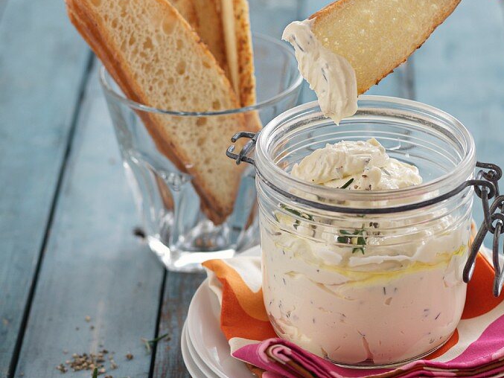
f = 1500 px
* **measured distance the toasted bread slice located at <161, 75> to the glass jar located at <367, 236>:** 175 millimetres.
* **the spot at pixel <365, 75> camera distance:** 697 millimetres.
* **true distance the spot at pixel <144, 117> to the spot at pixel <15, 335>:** 128 millimetres.
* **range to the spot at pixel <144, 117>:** 770 millimetres.
